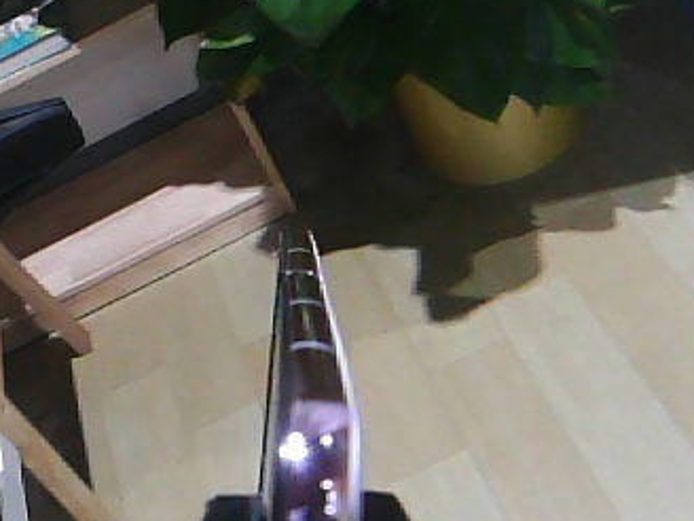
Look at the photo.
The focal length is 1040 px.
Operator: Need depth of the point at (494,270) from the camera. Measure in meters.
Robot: 1.474 meters
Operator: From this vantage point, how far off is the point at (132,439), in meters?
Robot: 1.604 meters
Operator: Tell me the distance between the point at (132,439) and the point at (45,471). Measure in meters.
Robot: 0.317 meters
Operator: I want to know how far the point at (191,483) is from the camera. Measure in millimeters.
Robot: 1515 millimeters
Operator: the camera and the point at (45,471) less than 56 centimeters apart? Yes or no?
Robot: No
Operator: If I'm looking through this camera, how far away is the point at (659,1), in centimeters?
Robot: 189.8 centimeters
